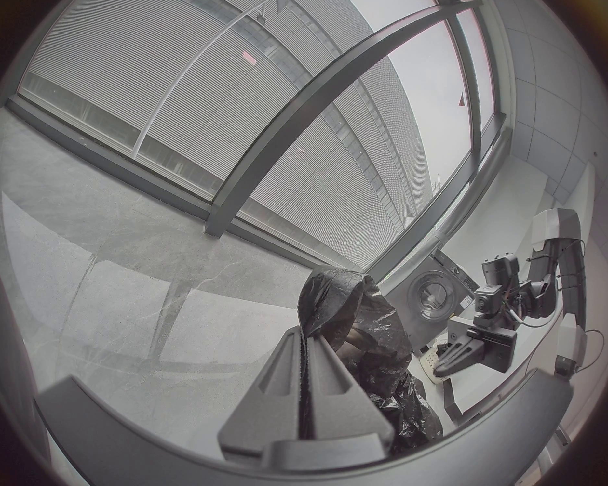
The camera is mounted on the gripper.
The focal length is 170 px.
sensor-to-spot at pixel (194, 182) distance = 57.0 centimeters.
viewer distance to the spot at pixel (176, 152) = 47.2 centimeters.
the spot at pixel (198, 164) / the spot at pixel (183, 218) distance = 21.1 centimeters.
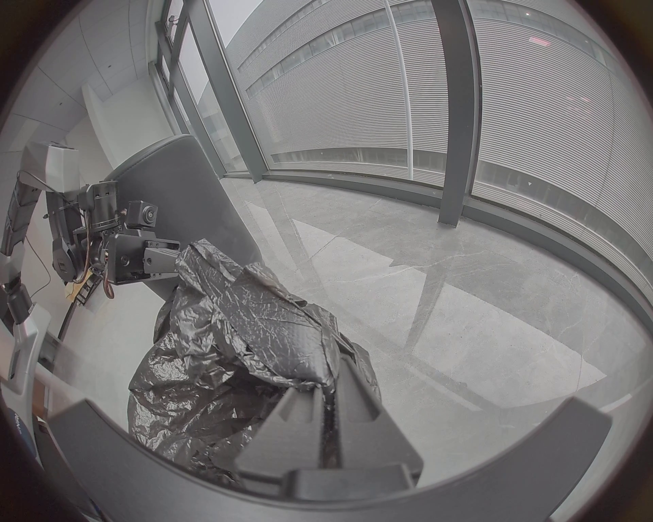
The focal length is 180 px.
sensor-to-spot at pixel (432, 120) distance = 41.9 centimeters.
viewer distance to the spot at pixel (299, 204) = 83.7 centimeters.
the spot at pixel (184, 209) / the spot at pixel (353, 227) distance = 48.7 centimeters.
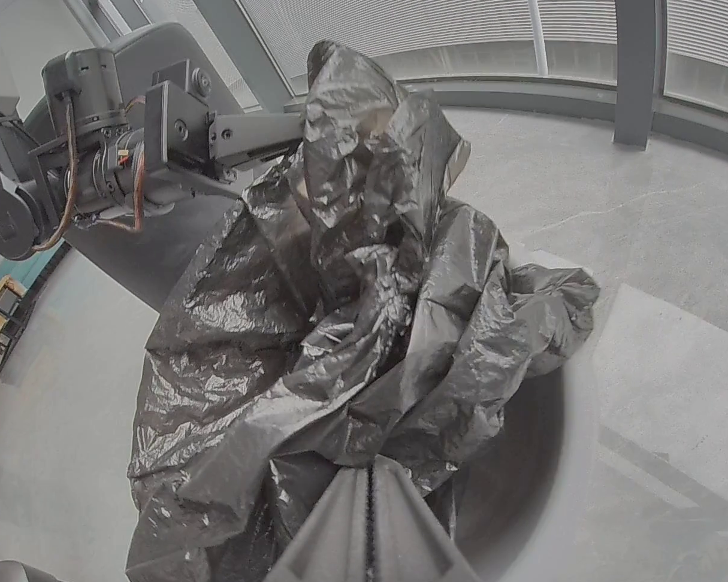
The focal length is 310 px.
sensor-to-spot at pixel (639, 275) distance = 30.4 centimeters.
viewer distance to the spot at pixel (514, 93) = 60.6 centimeters.
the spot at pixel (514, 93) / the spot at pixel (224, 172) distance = 72.5 centimeters.
